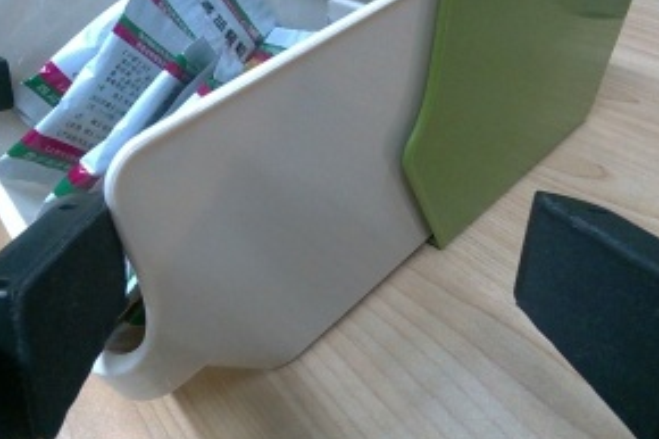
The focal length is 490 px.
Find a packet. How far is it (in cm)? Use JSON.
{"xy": [144, 44], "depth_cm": 18.3}
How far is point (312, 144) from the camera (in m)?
0.113
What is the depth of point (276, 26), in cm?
22.9
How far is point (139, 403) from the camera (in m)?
0.169
